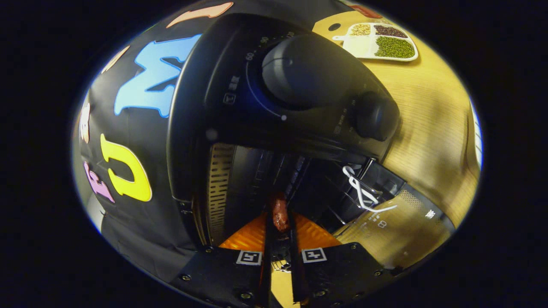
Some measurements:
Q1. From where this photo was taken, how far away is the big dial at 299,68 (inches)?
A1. 1.6 in.

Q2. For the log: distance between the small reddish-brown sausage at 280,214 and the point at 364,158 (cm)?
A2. 10.0 cm.

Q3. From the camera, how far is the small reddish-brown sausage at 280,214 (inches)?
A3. 4.5 in.

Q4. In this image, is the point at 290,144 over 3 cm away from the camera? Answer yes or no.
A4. Yes.

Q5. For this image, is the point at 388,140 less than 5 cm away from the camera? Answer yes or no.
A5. No.

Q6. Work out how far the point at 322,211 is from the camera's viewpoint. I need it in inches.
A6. 5.8 in.

